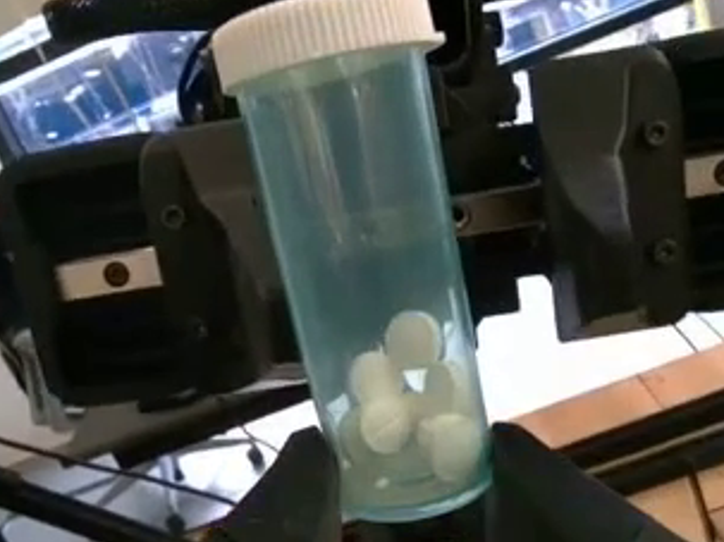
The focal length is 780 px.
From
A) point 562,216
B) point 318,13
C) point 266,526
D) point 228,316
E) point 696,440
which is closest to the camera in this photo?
point 266,526

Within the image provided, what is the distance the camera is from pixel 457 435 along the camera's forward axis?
0.339ft

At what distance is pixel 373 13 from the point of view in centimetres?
10.0

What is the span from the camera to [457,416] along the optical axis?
0.104 m

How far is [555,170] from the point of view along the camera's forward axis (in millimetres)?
140

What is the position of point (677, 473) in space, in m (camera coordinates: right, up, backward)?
(0.259, -0.167, -0.631)

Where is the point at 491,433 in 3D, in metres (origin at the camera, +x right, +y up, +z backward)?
(0.017, -0.022, -0.104)

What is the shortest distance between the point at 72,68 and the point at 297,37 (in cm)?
377.6

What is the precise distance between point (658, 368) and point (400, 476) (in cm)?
74.8

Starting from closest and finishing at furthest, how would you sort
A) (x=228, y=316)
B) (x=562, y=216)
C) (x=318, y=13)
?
(x=318, y=13) < (x=562, y=216) < (x=228, y=316)

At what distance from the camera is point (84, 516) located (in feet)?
2.036

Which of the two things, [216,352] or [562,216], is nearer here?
[562,216]

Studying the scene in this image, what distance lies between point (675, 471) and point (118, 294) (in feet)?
1.904

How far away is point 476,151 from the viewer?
162 millimetres

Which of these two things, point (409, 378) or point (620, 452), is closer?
point (409, 378)

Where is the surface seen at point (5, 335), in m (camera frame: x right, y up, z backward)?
(-1.175, -0.213, -2.503)

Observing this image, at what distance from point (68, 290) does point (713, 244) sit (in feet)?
0.454

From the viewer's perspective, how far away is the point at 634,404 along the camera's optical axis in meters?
0.746

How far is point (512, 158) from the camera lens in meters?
0.158

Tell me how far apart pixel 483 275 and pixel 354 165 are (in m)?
0.070

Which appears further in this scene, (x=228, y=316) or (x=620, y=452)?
(x=620, y=452)

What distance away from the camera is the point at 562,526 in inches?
2.90
